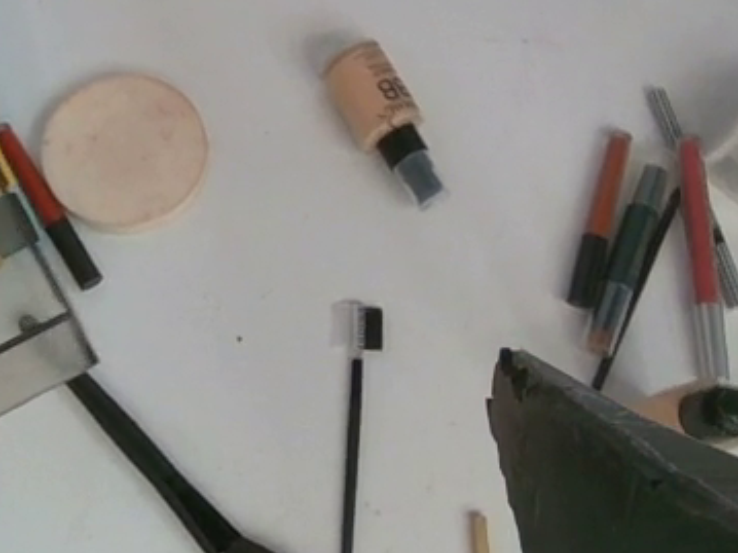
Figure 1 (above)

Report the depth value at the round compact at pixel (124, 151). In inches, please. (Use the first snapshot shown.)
18.0
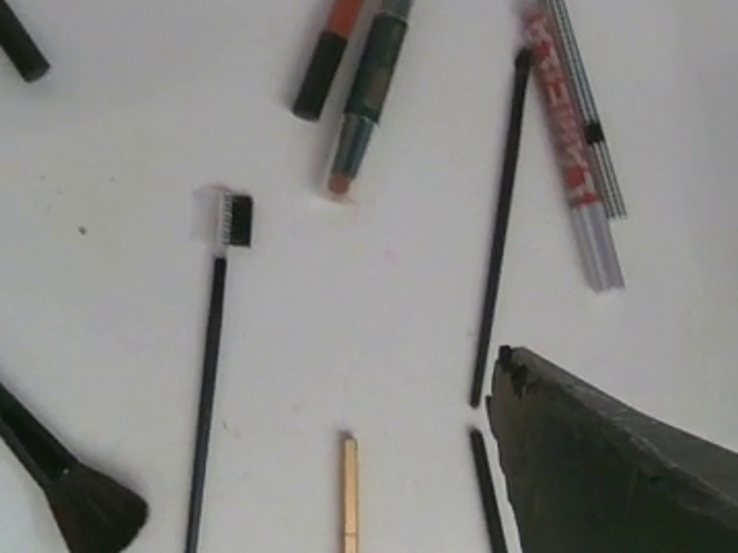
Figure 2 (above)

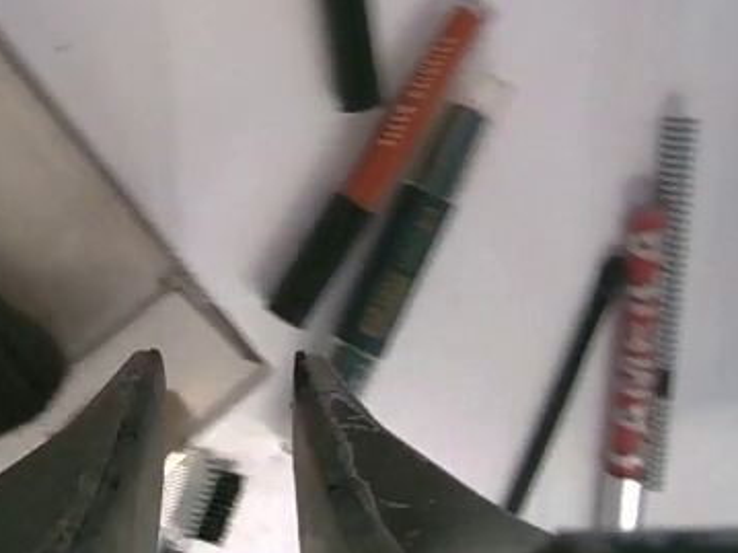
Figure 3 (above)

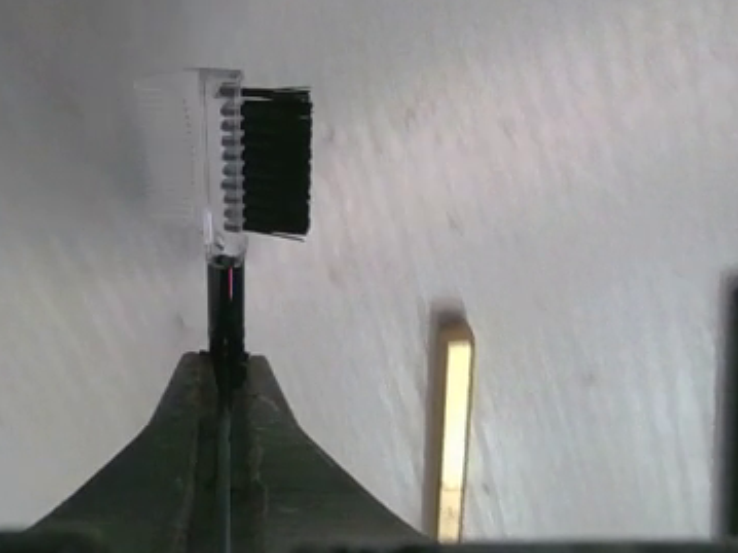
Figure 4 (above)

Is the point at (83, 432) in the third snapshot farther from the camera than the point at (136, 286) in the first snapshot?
No
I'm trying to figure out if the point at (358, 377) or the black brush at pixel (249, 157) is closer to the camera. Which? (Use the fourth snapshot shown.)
black brush at pixel (249, 157)
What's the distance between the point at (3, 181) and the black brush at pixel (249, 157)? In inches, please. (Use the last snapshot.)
2.1
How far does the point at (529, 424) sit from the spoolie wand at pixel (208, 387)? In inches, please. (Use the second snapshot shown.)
10.1
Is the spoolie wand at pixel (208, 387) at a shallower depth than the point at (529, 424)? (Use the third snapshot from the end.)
No
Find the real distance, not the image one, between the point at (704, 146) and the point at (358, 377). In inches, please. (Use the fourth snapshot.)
3.0
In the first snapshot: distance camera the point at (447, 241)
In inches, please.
19.0
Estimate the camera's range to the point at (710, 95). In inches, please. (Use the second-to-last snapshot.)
12.0
